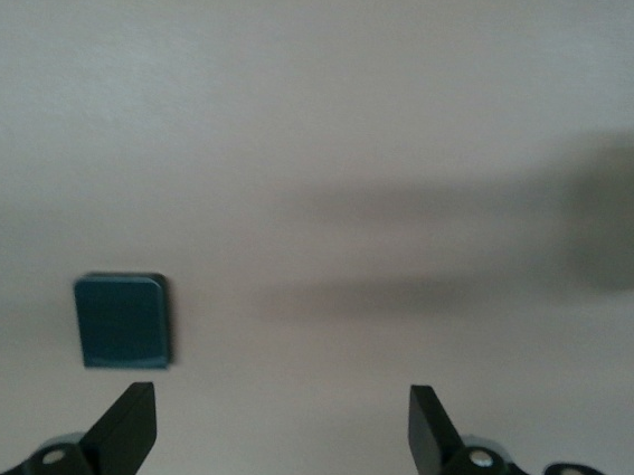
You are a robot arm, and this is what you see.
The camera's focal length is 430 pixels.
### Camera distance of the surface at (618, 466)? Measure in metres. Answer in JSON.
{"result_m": 0.409}

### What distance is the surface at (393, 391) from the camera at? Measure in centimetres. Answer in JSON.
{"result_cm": 38.9}

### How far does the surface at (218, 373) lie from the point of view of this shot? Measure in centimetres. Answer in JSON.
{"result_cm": 38.3}

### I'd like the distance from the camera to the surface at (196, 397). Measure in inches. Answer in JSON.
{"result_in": 15.3}

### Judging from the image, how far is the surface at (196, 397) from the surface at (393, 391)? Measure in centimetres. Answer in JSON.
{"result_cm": 17.8}

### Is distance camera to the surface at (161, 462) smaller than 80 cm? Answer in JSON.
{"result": true}

